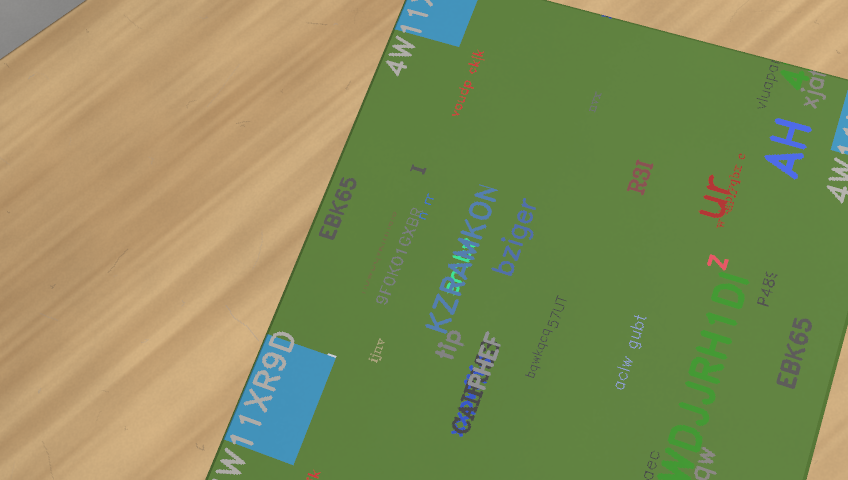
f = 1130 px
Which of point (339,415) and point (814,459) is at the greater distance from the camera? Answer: Point (814,459).
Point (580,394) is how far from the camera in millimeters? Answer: 221 millimeters.
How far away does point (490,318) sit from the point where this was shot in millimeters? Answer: 228 millimeters.
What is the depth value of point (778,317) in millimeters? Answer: 221 millimeters.
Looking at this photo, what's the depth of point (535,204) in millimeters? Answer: 234 millimeters.
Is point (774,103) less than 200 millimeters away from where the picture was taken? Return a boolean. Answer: False
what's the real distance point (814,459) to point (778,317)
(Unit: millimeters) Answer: 102 millimeters.
